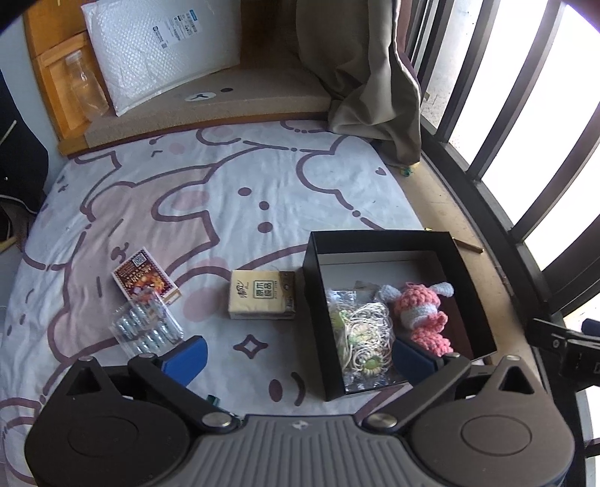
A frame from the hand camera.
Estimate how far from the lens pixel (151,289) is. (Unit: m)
0.281
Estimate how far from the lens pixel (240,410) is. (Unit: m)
0.256
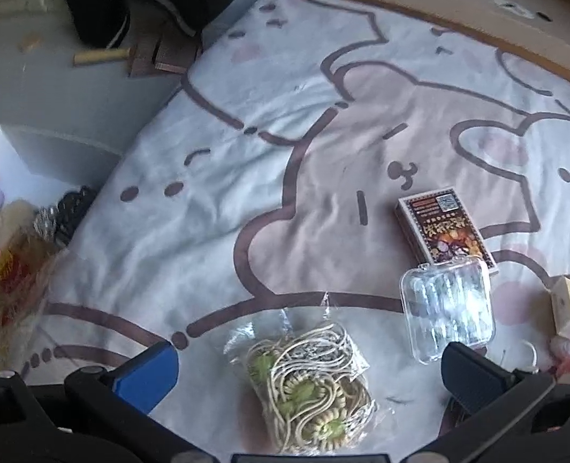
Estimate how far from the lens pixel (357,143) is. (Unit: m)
0.359
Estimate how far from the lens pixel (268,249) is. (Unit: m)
0.303
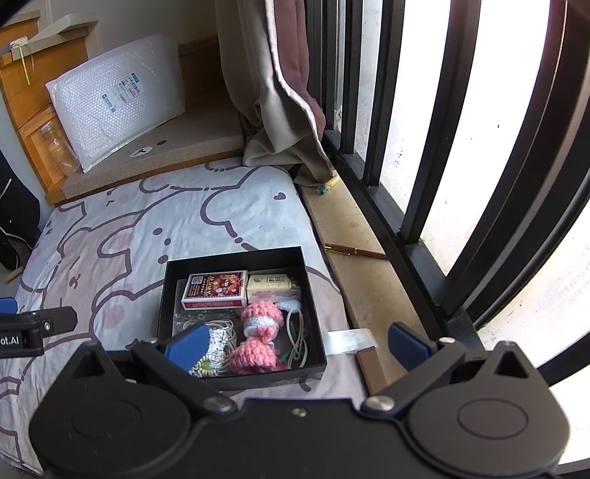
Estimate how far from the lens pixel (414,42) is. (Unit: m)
0.290
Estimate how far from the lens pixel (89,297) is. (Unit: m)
0.390
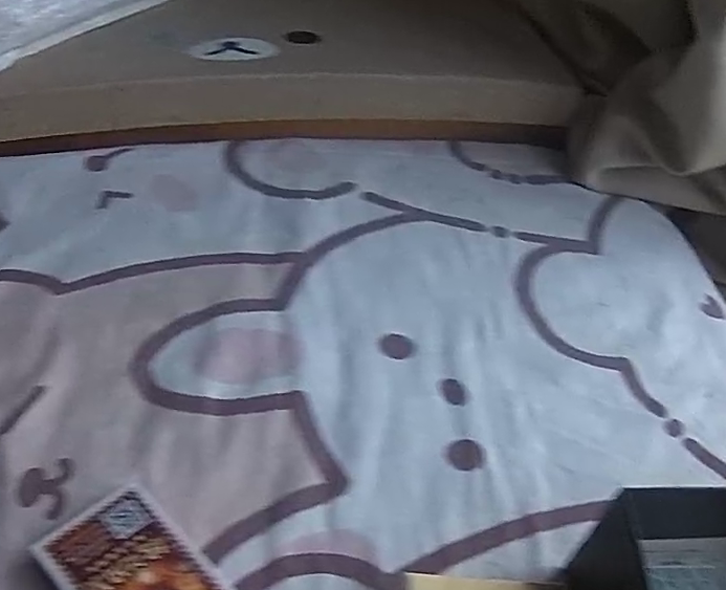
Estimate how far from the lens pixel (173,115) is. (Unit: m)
0.577
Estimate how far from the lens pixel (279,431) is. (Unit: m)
0.398
